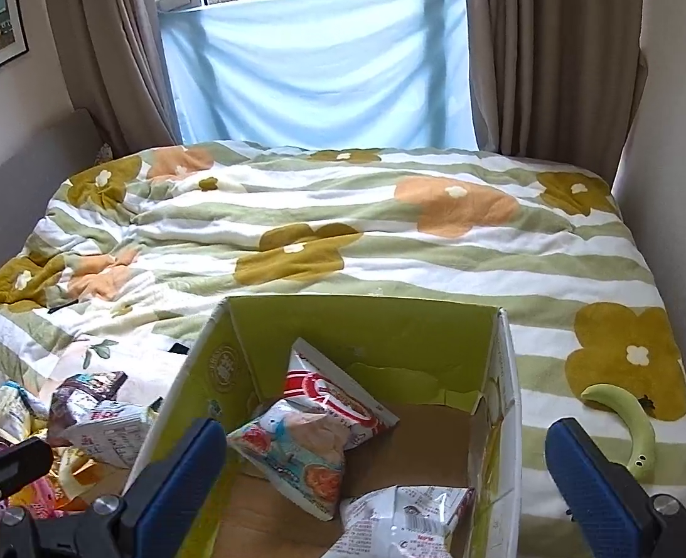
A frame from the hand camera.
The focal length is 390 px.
(1) I'd like the distance from the camera to the red-and-white bag located at (341, 394). I need it in centimetres.
Solution: 31.7 centimeters
(2) Camera distance of point (282, 252) (centimetres)?
Solution: 87.3 centimeters
(3) How far off is point (567, 547) from whoever took this picture (centimetres)?
Solution: 37.3 centimeters
(4) Estimate the distance between the camera and point (298, 257). I need it in centimetres.
Solution: 83.7 centimeters
(5) Say the depth of point (330, 164). I need it in centimetres.
Solution: 114.6 centimeters
(6) Where along the depth axis is point (295, 416), counting from the camera (centimetres)?
Solution: 28.9 centimeters
(7) Tell me: point (380, 109) or point (298, 347), which is nearer the camera?
Solution: Point (298, 347)
(8) So how far is the red-and-white bag located at (341, 394) from point (298, 257) (centimetres)?
Solution: 54.8 centimeters
